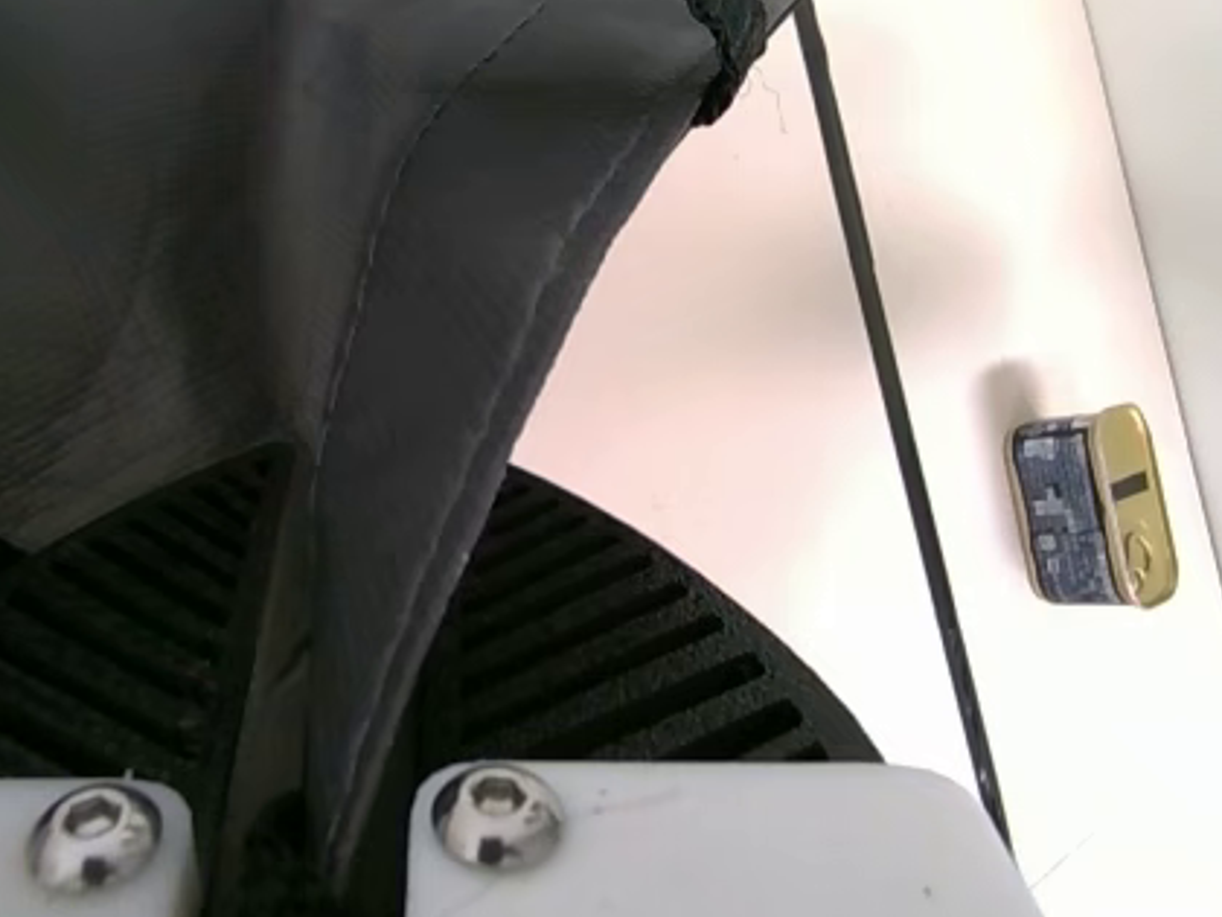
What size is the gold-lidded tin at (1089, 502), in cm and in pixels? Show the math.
Physical span ≈ 9.2 cm
Opposite edges: (1073, 417), (1109, 603)
Apparent span = √((1109 - 1073)² + (603 - 417)²) = 189 px
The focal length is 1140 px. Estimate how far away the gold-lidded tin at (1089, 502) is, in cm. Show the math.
Depth = focal length × physical span / apparent span = 1140 × 9.2 / 189 = 55.5 cm
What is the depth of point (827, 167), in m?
0.528
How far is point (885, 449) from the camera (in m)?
0.520
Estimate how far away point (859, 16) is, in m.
0.564
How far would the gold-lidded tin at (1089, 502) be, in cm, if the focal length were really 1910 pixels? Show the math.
Depth = focal length × physical span / apparent span = 1910 × 9.2 / 189 = 93.0 cm
